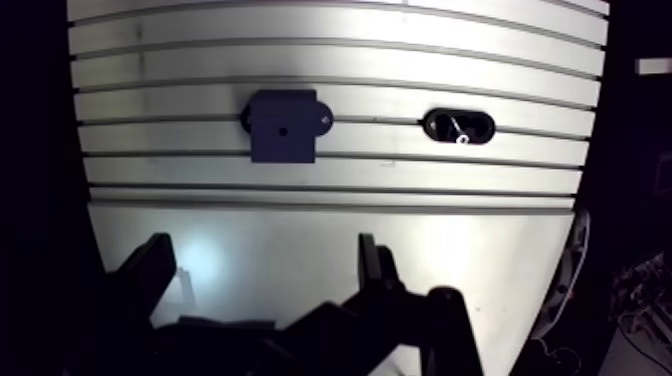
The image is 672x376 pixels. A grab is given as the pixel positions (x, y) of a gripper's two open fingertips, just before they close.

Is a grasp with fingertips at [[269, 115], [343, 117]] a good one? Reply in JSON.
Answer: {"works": false, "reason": "finger_hits_object"}

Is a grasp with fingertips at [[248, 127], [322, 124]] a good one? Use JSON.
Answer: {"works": true}

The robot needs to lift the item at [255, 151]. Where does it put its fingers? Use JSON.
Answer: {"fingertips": [[248, 123], [323, 125]]}

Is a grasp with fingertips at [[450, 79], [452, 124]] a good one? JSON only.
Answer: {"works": false, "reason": "finger_hits_object"}

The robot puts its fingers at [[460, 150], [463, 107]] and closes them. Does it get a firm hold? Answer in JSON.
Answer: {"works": true}

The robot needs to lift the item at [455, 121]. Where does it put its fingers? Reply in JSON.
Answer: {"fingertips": [[458, 150], [470, 106]]}

